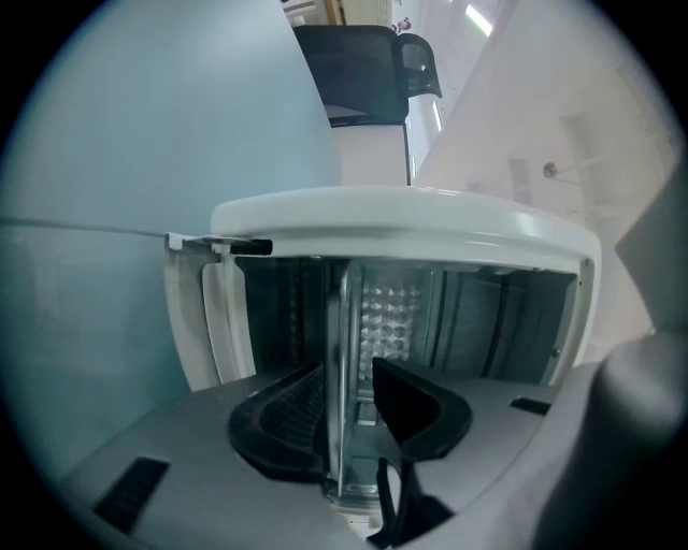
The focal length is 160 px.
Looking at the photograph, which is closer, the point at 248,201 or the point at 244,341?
the point at 248,201

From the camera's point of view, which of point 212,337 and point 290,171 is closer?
point 212,337

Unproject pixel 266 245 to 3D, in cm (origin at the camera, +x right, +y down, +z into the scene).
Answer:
(-3.7, -1.6, 7.0)

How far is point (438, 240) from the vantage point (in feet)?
0.198

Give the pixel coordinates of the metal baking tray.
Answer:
(342, 345)

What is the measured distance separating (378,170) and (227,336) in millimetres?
606

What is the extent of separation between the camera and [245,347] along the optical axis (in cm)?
8.5

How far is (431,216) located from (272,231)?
0.064 meters

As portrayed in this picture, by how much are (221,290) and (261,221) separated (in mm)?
43

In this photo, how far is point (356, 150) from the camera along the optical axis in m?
0.487

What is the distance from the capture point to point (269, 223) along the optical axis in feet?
0.206

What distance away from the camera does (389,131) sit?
459 millimetres

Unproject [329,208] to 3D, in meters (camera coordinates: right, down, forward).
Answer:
(-0.006, -0.027, 0.058)

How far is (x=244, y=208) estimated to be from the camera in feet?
0.207

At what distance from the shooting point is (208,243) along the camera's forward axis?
0.202 feet

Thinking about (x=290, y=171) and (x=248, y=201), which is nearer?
(x=248, y=201)

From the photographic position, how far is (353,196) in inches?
2.21
